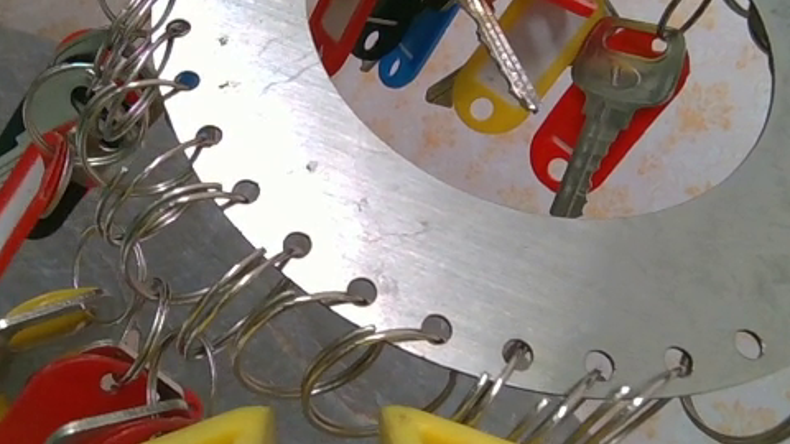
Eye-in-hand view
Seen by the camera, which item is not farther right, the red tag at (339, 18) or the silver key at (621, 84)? The red tag.
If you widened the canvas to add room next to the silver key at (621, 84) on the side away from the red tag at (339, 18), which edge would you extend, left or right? Right.
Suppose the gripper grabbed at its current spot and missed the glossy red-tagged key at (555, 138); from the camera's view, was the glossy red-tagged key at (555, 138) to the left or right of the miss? Right.
